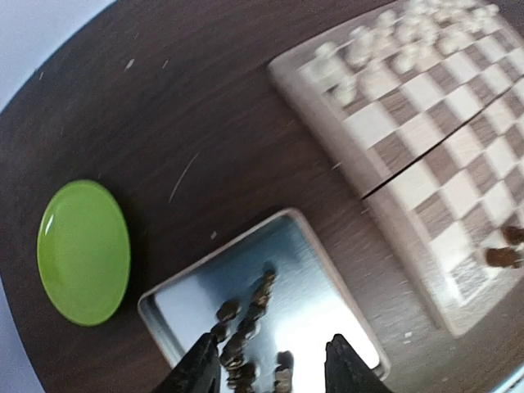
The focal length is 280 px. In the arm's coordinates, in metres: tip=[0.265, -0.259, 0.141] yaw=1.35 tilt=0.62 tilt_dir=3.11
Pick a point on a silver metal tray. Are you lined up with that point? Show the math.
Silver metal tray: at (313, 307)
Spot straight below the gripper: (292, 296)
Offset right in the picture ≈ 0.018 m
Offset up in the picture ≈ -0.010 m
Picture right, in the arm's axes = (cos(yaw), sin(yaw)) = (cos(1.35), sin(1.35)) = (0.219, 0.976)
Picture up, in the arm's axes = (-sin(yaw), cos(yaw)) = (-0.976, 0.219)
Move = offset right · picture right + offset up · picture up = 0.018 · (0.219, 0.976) + (-0.010) · (-0.976, 0.219) = (0.014, 0.015) m
Target = tip + move = (0.265, -0.259) + (0.014, 0.015) = (0.279, -0.244) m
Length of the move = √(0.014² + 0.015²) = 0.021 m
Lined up (within 0.02 m)? 0.021 ≥ 0.02, so no
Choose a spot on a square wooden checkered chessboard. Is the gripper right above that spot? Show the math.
Square wooden checkered chessboard: at (426, 143)
Spot straight below the gripper: (292, 296)
Offset right in the picture ≈ 0.113 m
Offset up in the picture ≈ 0.118 m
Picture right, in the arm's axes = (cos(yaw), sin(yaw)) = (cos(1.35), sin(1.35)) = (0.219, 0.976)
Picture up, in the arm's axes = (-sin(yaw), cos(yaw)) = (-0.976, 0.219)
Move = offset right · picture right + offset up · picture up = 0.113 · (0.219, 0.976) + 0.118 · (-0.976, 0.219) = (-0.090, 0.136) m
Target = tip + move = (0.265, -0.259) + (-0.090, 0.136) = (0.175, -0.123) m
Length of the move = √((-0.090)² + 0.136²) = 0.163 m
Lined up (within 0.02 m)? 0.163 ≥ 0.02, so no
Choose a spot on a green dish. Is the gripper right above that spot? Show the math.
Green dish: at (83, 243)
Spot straight below the gripper: (292, 296)
Offset right in the picture ≈ -0.224 m
Offset up in the picture ≈ 0.038 m
Picture right, in the arm's axes = (cos(yaw), sin(yaw)) = (cos(1.35), sin(1.35)) = (0.219, 0.976)
Picture up, in the arm's axes = (-sin(yaw), cos(yaw)) = (-0.976, 0.219)
Move = offset right · picture right + offset up · picture up = -0.224 · (0.219, 0.976) + 0.038 · (-0.976, 0.219) = (-0.086, -0.210) m
Target = tip + move = (0.265, -0.259) + (-0.086, -0.210) = (0.179, -0.469) m
Length of the move = √((-0.086)² + (-0.210)²) = 0.227 m
Lined up (within 0.02 m)? 0.227 ≥ 0.02, so no
